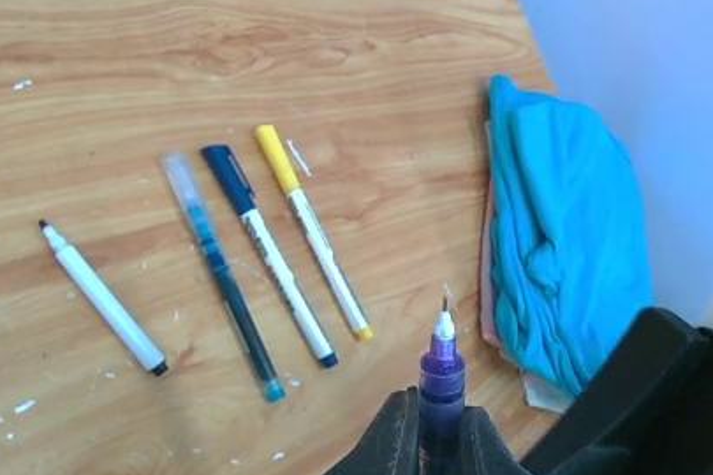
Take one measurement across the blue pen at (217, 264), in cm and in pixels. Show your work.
Physical size ≈ 14.0 cm
Edges: (171, 156), (276, 400)
Size in pixels = √((276 − 171)² + (400 − 156)²) = 266 px
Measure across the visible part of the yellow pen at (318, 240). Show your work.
Physical size ≈ 14.1 cm
Edges: (262, 126), (367, 339)
Size in pixels = √((367 − 262)² + (339 − 126)²) = 237 px
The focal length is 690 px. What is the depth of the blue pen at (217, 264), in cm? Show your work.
Depth = focal length × physical size ÷ size in pixels = 690 × 14.0 ÷ 266 = 36.3 cm
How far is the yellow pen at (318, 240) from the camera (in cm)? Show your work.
Depth = focal length × physical size ÷ size in pixels = 690 × 14.1 ÷ 237 = 41.1 cm
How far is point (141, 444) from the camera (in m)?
0.32
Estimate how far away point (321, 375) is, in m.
0.40
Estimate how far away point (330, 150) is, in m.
0.46
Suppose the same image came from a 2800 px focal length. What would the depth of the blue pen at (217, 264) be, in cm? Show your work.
Depth = focal length × physical size ÷ size in pixels = 2800 × 14.0 ÷ 266 = 147.4 cm
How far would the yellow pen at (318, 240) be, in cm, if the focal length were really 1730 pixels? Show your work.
Depth = focal length × physical size ÷ size in pixels = 1730 × 14.1 ÷ 237 = 102.9 cm
